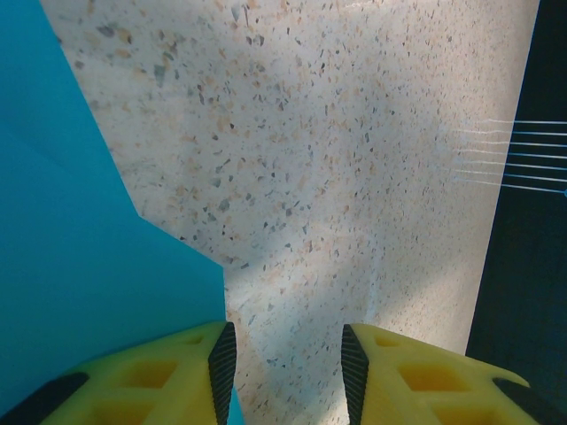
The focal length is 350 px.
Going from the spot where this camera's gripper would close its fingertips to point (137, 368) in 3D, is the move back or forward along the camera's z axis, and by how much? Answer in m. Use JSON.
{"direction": "back", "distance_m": 0.025}

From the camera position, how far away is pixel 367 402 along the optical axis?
6.7cm

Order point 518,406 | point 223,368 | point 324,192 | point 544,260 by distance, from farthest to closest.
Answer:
point 544,260
point 324,192
point 223,368
point 518,406

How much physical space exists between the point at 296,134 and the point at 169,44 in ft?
0.162

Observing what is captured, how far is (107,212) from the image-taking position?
0.216 ft

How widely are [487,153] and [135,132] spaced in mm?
425

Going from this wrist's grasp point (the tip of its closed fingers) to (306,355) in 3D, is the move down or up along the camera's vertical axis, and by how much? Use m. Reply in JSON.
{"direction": "down", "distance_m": 0.026}

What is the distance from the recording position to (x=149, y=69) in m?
0.070

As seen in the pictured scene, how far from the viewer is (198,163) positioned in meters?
0.084

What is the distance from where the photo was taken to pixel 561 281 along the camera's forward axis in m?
0.551

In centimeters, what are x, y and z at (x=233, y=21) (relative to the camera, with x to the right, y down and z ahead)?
(-1.2, -4.7, 8.4)

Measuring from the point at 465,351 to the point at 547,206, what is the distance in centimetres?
27.8

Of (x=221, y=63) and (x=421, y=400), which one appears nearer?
(x=421, y=400)

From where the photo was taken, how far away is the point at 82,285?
63 millimetres

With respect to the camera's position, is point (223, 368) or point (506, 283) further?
point (506, 283)

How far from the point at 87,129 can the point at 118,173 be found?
1.0 centimetres

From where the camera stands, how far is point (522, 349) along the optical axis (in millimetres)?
577

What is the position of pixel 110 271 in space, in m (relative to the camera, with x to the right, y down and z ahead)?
(-0.034, 0.012, 0.068)

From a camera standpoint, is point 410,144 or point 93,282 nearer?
point 93,282

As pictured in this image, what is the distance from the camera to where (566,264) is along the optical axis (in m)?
0.549

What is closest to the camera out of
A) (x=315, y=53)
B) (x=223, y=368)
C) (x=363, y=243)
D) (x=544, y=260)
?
(x=223, y=368)

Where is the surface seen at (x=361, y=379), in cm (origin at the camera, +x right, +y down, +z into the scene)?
(1.6, 3.5, 7.2)

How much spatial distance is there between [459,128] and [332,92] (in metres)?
0.197

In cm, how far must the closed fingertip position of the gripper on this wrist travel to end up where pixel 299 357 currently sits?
5.3

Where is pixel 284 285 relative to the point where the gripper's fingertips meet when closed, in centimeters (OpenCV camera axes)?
(-0.1, -0.8, 2.9)

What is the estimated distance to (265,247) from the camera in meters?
0.110

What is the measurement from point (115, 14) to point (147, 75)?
12 mm
